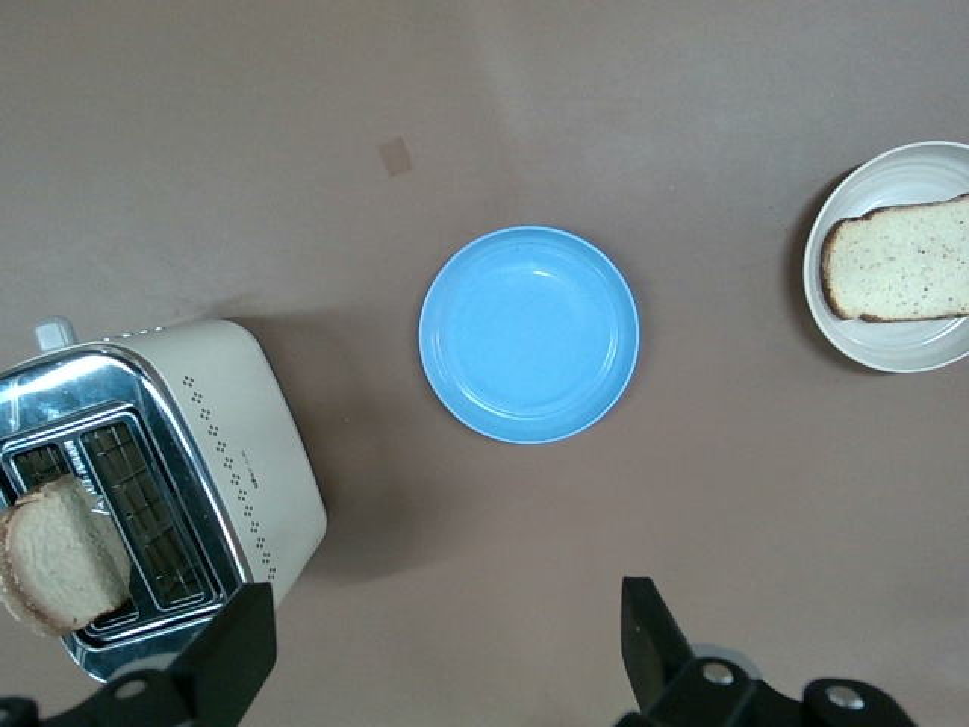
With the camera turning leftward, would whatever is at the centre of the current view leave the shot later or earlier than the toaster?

Earlier

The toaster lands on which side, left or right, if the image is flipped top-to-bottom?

Left

